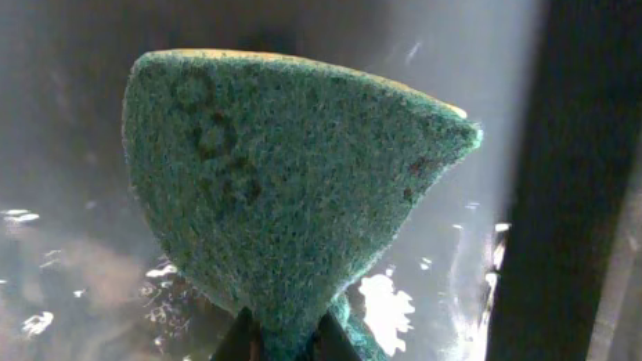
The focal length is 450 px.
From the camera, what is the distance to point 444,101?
0.13m

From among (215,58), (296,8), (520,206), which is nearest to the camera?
(215,58)

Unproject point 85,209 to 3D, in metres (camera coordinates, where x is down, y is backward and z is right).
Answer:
(0.008, -0.115, -0.063)

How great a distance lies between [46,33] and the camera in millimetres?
103

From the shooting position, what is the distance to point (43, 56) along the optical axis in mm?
104

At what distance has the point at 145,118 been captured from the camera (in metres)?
0.09

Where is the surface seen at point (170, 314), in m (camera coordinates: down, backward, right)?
(0.039, -0.129, -0.044)

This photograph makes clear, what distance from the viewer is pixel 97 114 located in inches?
4.34

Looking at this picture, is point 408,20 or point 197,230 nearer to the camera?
point 197,230

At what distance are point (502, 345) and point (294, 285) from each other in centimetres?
9.7

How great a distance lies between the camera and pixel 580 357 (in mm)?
124

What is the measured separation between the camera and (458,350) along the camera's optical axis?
15.5 cm

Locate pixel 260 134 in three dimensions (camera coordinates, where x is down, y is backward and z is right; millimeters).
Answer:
(-8, -79, -11)

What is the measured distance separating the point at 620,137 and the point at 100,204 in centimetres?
13.2

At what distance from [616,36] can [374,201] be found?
78mm

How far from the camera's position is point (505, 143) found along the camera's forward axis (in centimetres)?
13.9

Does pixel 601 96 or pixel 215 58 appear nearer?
pixel 215 58

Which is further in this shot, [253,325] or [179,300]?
[179,300]

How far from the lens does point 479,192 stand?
142 millimetres

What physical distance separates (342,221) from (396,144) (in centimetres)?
1.7

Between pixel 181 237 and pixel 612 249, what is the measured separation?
0.10m

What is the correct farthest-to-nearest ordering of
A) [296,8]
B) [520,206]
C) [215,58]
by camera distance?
[520,206]
[296,8]
[215,58]

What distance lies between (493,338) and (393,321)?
0.03 meters
